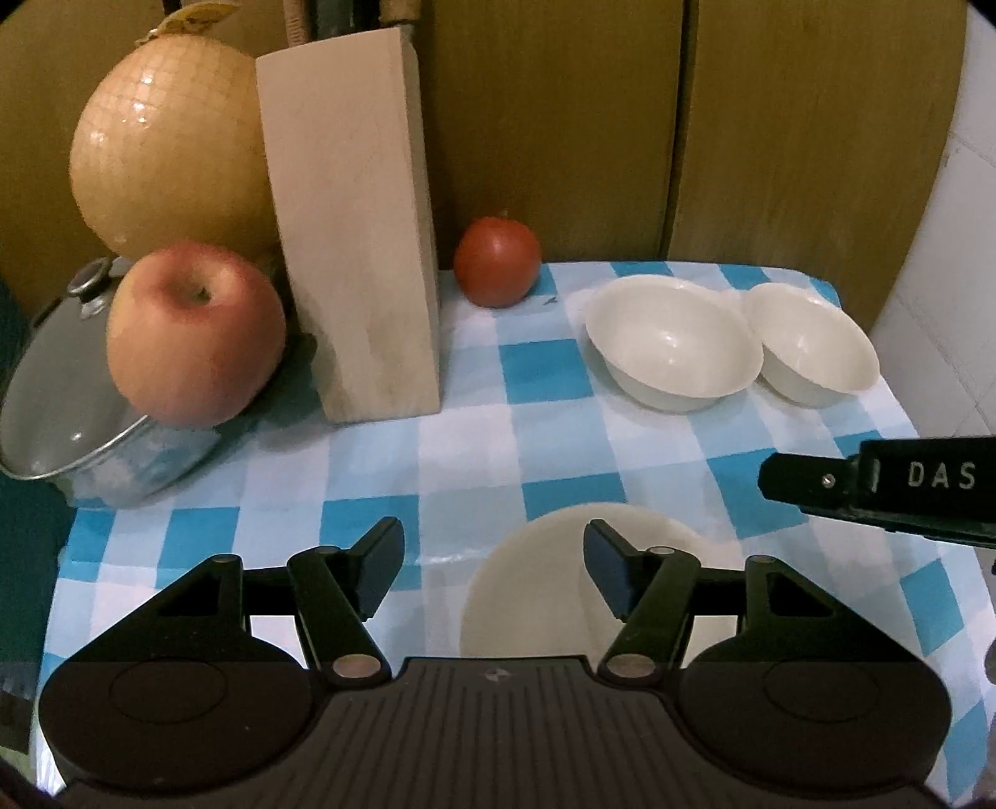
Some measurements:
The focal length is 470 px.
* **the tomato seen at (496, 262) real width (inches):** 2.5
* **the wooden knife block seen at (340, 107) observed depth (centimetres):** 16.6
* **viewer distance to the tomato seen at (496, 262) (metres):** 0.314
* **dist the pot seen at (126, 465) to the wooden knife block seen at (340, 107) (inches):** 8.3
